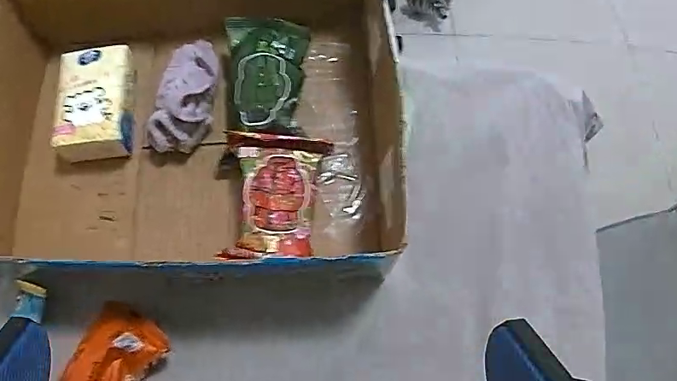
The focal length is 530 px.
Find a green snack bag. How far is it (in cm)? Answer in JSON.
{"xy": [264, 84], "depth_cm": 40.7}
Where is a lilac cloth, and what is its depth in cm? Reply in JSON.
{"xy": [185, 94], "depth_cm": 40.2}
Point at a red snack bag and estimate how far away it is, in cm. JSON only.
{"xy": [277, 201], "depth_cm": 38.1}
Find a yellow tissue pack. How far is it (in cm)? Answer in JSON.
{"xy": [93, 111], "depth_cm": 41.0}
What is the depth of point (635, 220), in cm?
66.3
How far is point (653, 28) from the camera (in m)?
1.278
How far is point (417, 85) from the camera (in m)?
0.454
